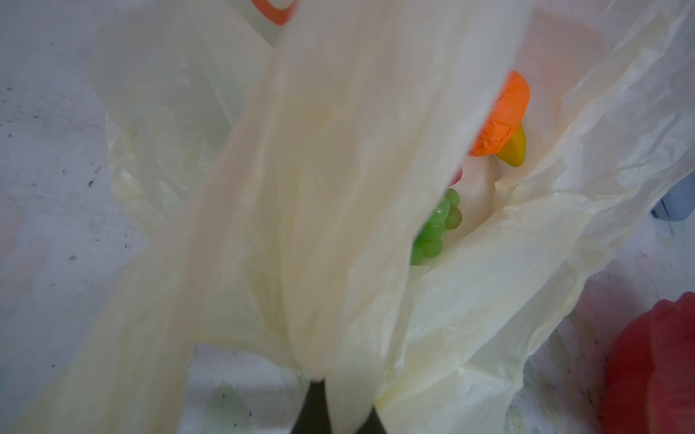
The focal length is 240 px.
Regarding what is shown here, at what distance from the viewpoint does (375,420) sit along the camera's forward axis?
0.064 m

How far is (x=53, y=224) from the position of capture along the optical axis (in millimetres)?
118

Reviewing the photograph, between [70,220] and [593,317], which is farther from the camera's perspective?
[593,317]

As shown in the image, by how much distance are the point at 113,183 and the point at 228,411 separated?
0.126 m

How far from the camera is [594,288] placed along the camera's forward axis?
272mm

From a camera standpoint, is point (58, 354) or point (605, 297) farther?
point (605, 297)

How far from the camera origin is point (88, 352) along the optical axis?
0.364 feet

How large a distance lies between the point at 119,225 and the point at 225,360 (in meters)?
0.087

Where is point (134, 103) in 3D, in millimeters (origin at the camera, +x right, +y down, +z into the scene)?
(-118, -57, 140)

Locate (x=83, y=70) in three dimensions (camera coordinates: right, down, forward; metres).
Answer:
(-0.145, -0.074, 0.138)

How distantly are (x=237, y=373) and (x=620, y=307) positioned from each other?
41.1 cm

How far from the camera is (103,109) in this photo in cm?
13.6

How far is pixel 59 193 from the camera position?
121 millimetres

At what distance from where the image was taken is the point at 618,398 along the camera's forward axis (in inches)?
8.85

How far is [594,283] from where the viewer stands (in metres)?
0.274

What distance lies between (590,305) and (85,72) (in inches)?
18.33

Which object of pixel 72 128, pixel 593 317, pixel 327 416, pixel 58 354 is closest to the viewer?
pixel 327 416
